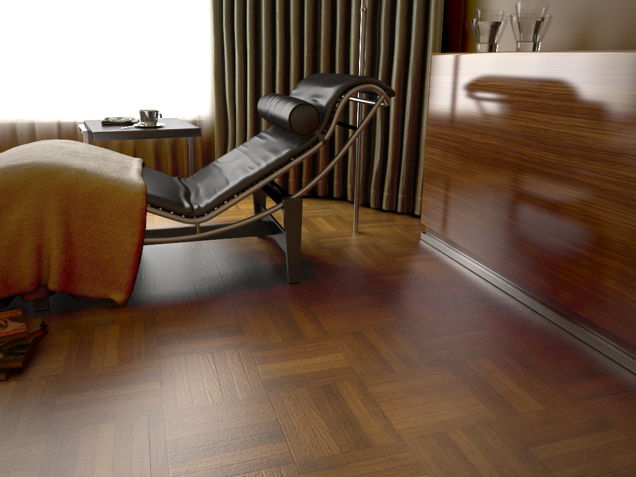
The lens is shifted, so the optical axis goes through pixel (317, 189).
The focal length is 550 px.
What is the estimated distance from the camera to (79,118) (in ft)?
11.4

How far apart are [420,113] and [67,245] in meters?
1.96

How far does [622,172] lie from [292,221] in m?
1.11

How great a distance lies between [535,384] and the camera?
59.1 inches

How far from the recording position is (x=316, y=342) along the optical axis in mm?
1703

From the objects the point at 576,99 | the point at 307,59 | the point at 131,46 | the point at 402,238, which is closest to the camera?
the point at 576,99

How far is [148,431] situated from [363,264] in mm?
1258

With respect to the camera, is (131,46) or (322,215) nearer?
(322,215)

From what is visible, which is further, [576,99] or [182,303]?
[182,303]

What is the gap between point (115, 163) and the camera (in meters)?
2.14

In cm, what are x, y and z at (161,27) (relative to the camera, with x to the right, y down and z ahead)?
(-101, -104, 352)

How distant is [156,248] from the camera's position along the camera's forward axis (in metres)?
2.52

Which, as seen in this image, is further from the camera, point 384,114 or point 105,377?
point 384,114

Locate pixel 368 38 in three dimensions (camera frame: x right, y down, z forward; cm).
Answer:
(28, -84, 308)

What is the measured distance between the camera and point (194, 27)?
3.60 metres

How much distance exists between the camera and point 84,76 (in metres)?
3.45

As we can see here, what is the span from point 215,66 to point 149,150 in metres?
0.71

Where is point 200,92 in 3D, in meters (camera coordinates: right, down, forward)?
(-0.78, -0.64, 3.66)

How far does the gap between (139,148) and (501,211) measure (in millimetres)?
2494

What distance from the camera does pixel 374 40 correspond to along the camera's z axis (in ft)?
10.2

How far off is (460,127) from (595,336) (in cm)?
98

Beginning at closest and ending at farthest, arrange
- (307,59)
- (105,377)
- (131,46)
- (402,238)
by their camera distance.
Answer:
(105,377), (402,238), (307,59), (131,46)

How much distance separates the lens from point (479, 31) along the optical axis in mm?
2331
